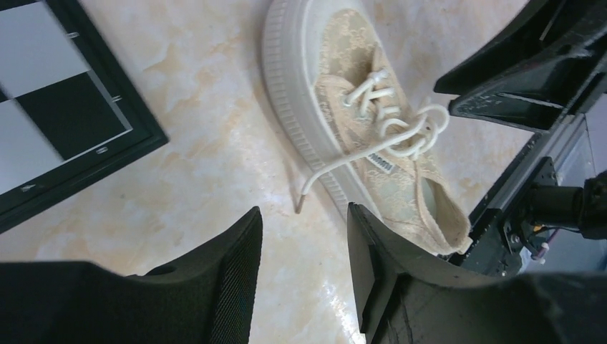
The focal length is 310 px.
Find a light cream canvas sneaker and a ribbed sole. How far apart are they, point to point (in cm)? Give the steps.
Light cream canvas sneaker: pixel (363, 140), depth ≈ 22.7 cm
Ribbed sole: pixel (273, 55), depth ≈ 22.1 cm
Offset across the image ≈ 8.9 cm
Depth offset = 22.7 - 22.1 = 0.6 cm
Total distance = √(offset across the image² + depth offset²) = √(8.9² + 0.6²) = 8.9 cm
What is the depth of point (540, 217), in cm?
47.0
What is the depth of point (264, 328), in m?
0.25
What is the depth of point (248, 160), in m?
0.23
